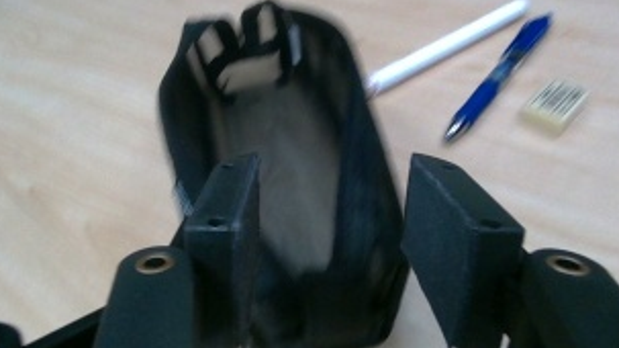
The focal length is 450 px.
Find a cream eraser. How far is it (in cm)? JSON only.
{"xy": [552, 107], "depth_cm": 24.4}
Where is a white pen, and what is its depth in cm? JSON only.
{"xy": [425, 56], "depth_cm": 29.7}
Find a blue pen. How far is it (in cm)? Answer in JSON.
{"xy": [534, 29], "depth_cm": 30.1}
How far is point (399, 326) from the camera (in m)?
0.188
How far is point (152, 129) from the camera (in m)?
0.301
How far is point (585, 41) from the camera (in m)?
0.299
